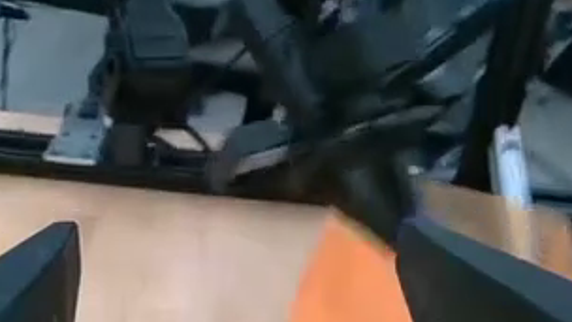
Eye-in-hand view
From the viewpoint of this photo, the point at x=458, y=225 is 578 mm away.
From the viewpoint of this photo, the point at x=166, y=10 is 577 mm away.
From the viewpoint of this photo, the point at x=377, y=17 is 360 mm away.
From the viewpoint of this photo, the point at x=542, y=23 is 602 mm away.
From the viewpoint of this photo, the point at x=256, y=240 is 553 mm away.
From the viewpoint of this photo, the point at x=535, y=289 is 83 mm away.
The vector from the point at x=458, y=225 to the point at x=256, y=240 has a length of 179 mm.
